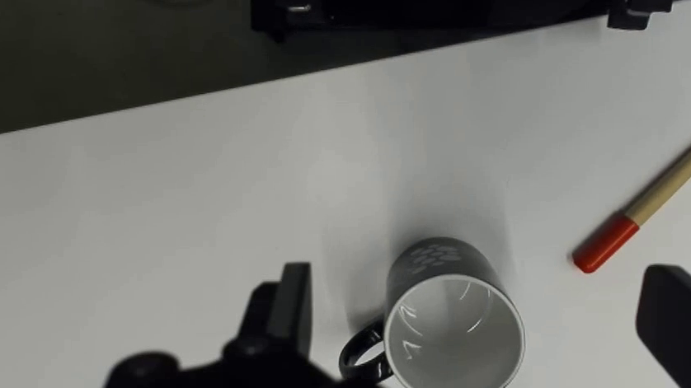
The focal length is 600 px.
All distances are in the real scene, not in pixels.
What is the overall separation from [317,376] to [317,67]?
1187 millimetres

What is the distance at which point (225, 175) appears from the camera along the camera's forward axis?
1.540 feet

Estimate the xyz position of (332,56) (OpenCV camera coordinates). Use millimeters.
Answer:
(-26, -281, 1250)

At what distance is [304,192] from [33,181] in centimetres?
22.0

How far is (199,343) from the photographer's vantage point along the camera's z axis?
488 mm

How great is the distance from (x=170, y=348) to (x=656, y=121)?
410 mm

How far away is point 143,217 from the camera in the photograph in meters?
0.482

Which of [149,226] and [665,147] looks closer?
[665,147]

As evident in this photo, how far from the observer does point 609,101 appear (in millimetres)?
429

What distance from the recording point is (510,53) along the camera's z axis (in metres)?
0.435

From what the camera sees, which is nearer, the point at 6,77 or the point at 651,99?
the point at 651,99

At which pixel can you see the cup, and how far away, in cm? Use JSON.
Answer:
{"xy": [455, 350], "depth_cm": 44.3}

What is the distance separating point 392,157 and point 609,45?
0.172 m

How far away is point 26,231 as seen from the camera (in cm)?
49.6

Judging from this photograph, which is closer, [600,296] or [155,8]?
[600,296]

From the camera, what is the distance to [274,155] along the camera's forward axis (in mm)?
463

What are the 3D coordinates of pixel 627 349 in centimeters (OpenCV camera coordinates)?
(21.2, 11.7, 44.6)

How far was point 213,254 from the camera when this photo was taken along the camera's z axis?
0.478 meters
